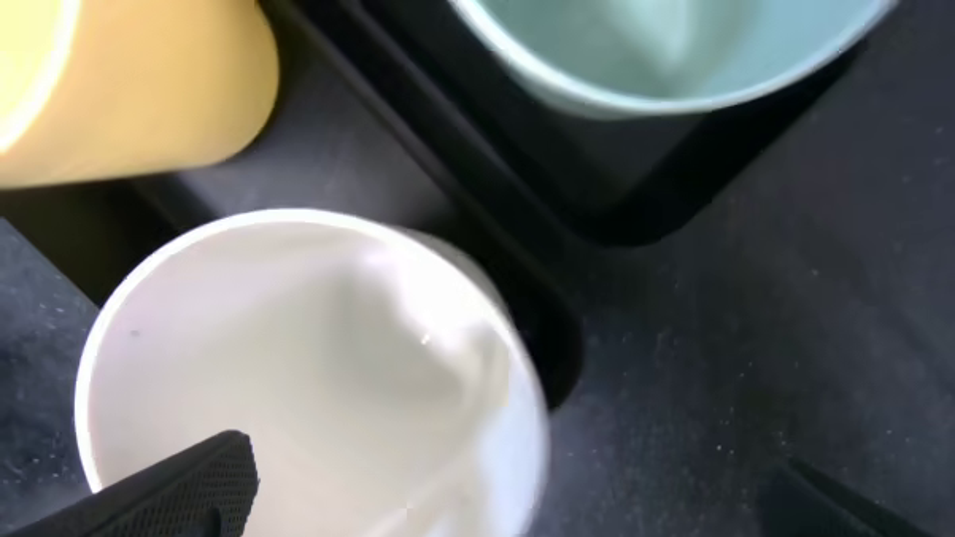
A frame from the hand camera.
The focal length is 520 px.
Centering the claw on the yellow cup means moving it 62 mm left and 67 mm up.
